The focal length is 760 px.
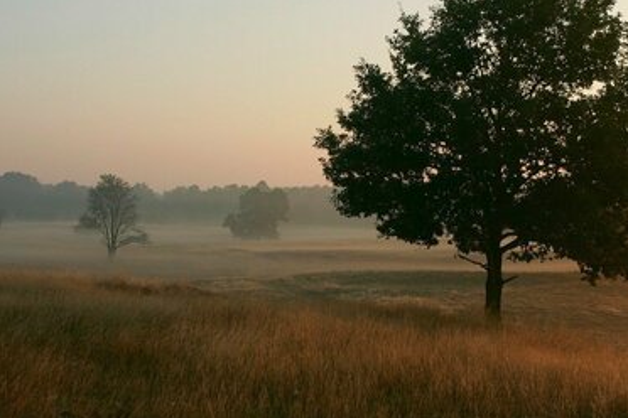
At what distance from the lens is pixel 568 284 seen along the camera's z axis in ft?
145

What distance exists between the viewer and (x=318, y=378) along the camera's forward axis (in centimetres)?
1124

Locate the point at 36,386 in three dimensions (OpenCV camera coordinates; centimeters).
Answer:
(-360, 231, 967)

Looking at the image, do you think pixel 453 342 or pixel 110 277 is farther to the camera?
pixel 110 277

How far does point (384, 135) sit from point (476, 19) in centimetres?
416

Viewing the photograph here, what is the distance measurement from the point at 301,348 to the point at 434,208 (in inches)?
357

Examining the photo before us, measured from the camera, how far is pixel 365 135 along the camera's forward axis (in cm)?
2280

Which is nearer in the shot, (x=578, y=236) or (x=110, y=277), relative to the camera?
(x=578, y=236)

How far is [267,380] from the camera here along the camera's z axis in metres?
11.1

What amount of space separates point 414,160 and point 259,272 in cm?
4459

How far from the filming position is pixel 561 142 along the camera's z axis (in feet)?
68.4

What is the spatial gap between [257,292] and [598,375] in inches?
1007

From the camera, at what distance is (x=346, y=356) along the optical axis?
12999mm

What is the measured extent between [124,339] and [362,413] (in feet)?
16.3

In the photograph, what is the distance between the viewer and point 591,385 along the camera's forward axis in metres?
11.6

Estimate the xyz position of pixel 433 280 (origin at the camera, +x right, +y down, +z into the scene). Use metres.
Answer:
(6.98, 4.23, 45.46)

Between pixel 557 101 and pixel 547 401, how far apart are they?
39.7 feet

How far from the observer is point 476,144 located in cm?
2098

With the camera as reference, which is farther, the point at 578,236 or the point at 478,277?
the point at 478,277

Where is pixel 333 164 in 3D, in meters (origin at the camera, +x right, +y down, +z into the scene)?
(0.58, -1.36, 23.07)

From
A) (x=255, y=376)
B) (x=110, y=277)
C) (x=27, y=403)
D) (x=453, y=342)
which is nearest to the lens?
(x=27, y=403)

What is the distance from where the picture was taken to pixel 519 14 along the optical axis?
21335 millimetres

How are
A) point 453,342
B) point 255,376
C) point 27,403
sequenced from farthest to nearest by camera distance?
point 453,342 → point 255,376 → point 27,403
